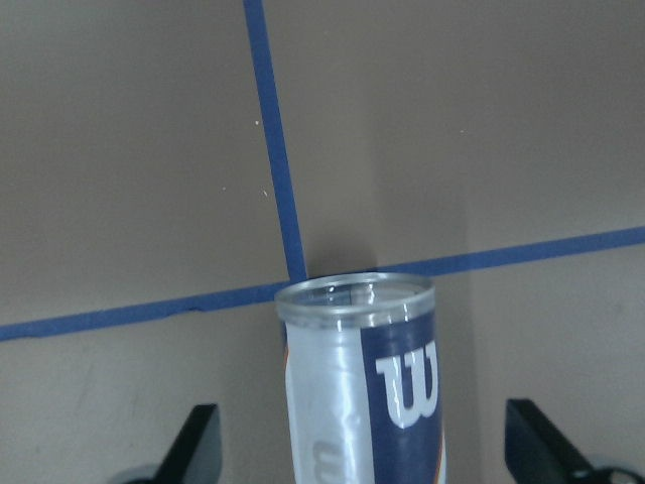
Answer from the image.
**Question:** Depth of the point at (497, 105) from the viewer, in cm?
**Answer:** approximately 25.4 centimetres

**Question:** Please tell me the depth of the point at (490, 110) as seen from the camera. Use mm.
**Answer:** approximately 254 millimetres

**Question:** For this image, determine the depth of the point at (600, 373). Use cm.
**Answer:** approximately 27.0 centimetres

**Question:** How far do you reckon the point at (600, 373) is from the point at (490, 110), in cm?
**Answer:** approximately 16.4 centimetres

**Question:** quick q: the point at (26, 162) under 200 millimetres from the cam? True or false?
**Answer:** false

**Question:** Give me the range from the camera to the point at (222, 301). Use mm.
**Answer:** approximately 256 millimetres

